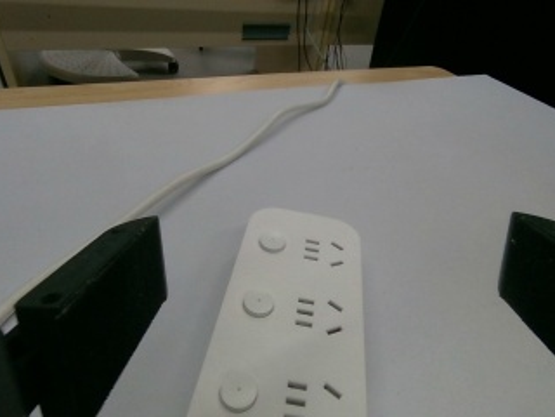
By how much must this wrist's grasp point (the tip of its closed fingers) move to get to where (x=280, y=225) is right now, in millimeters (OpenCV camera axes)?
(-13, 2, 106)

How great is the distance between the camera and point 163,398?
168 millimetres

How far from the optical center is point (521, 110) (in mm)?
524

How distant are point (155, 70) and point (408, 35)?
1.203 meters

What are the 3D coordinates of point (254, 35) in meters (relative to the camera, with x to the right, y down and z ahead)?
(-0.088, -0.658, 1.436)

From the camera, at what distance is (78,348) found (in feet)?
0.215

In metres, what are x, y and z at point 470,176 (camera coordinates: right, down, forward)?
(0.187, -0.031, 0.356)

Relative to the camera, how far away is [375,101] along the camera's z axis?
1.546 feet

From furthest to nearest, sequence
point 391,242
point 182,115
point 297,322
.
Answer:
point 182,115
point 391,242
point 297,322

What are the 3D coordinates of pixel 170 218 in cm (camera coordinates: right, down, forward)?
(-7.2, 0.7, 25.9)

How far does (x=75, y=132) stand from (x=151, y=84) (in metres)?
0.160

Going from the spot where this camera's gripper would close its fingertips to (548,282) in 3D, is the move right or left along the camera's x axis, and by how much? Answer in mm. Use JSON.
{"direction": "right", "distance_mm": 44}

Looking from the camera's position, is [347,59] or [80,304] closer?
[80,304]

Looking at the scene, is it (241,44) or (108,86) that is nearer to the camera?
(108,86)

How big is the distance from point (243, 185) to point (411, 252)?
13.6 cm

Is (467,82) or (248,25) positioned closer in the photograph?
(467,82)

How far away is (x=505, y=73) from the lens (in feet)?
3.462

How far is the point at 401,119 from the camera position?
1.445ft

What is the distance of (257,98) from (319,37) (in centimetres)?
127.4

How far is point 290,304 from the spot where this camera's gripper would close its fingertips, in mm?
76

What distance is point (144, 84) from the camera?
1.499 ft

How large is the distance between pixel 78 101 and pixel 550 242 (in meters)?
0.433

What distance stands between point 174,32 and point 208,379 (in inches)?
54.88

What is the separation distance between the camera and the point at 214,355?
155mm

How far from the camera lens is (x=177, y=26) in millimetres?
1311

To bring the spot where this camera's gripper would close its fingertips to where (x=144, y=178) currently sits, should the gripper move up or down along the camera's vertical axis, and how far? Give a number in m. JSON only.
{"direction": "up", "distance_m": 0.031}

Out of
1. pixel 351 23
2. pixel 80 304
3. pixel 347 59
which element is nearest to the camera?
pixel 80 304
